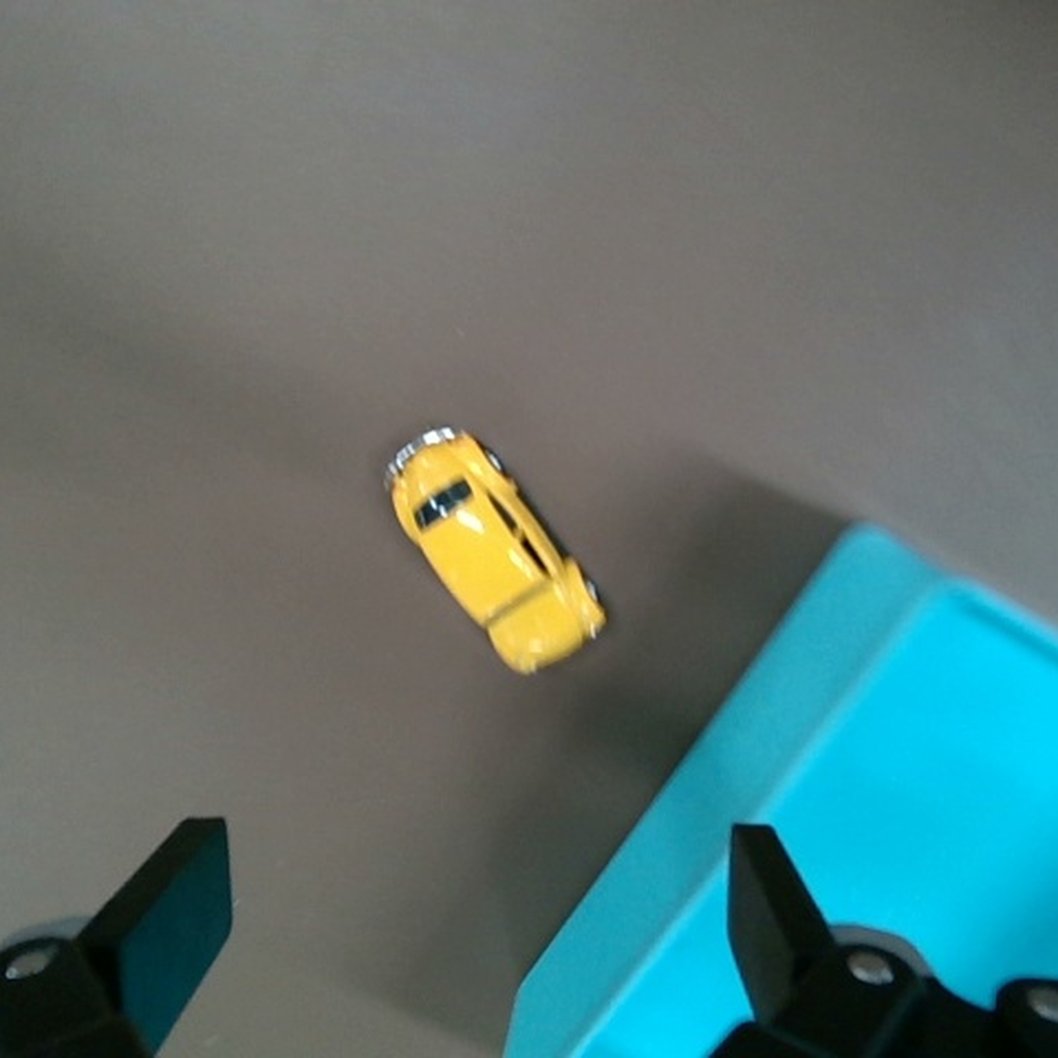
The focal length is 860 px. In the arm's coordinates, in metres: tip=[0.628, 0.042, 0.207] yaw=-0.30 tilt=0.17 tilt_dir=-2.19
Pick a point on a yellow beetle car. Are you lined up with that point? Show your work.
Yellow beetle car: pixel (530, 596)
Spot straight below the gripper: (534, 558)
Error right in the picture ≈ -0.002 m
Error up in the picture ≈ -0.015 m
Picture right, in the arm's axes = (cos(yaw), sin(yaw)) = (cos(-0.30), sin(-0.30)) = (0.955, -0.296)
Picture up, in the arm's axes = (-sin(yaw), cos(yaw)) = (0.296, 0.955)
Move = error right · picture right + error up · picture up = -0.002 · (0.955, -0.296) + (-0.015) · (0.296, 0.955) = (-0.006, -0.014) m
Goal = tip + move = (0.628, 0.042) + (-0.006, -0.014) = (0.622, 0.028) m
Distance to move = √((-0.006)² + (-0.014)²) = 0.015 m
Lined up (within 0.02 m)? 0.015 < 0.02, so yes
